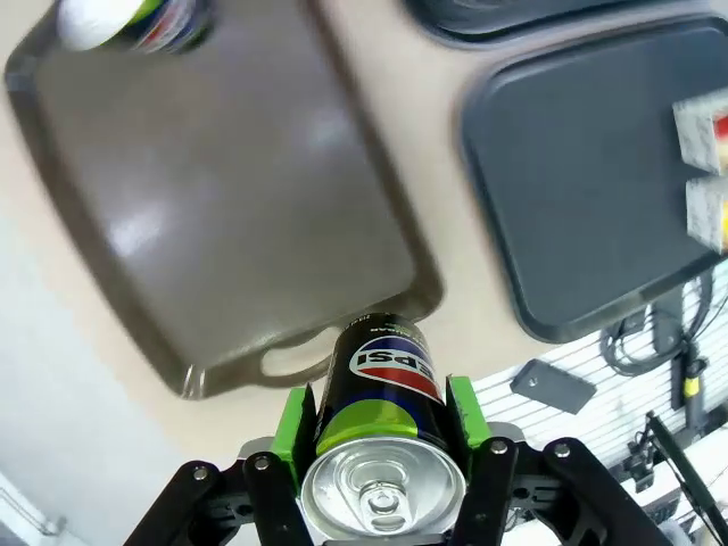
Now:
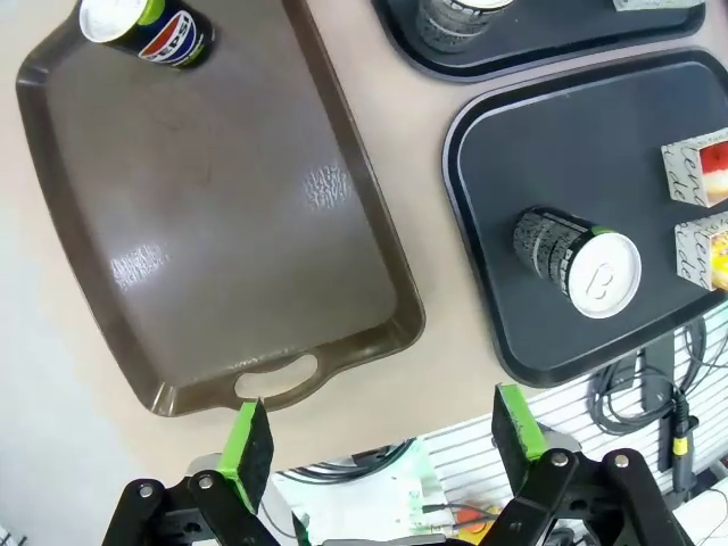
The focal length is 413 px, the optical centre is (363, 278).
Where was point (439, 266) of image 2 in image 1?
[458, 233]
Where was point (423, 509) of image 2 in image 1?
hidden
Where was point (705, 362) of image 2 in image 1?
[714, 304]
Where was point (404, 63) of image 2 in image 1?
[418, 31]
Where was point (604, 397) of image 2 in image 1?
[617, 340]
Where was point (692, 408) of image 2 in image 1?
[702, 349]
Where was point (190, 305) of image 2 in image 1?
[212, 287]
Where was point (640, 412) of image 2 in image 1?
[653, 353]
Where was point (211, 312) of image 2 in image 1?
[233, 292]
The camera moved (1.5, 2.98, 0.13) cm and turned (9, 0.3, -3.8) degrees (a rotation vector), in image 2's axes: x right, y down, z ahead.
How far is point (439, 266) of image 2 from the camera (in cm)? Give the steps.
Same point in image 1: (458, 233)
Lens distortion: small
Corrected for the turn = (458, 233) rotated by (-9, -0.3, 3.8) degrees = (456, 304)
Disparity in y = 304 − 266 = 38 px
Pixels from centre = 304 − 278 = 26 px
Depth = (focal length × move down − pixels from centre × move ahead) / disparity = (413 × 2.98 − 26 × 0.13) / 38 = (1230.74 − 3.38) / 38 = 1227.36 / 38 = 32.3 cm
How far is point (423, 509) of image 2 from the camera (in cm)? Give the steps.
Same point in image 1: hidden, so can't triangulate
Estimated depth ≈ 55.5 cm
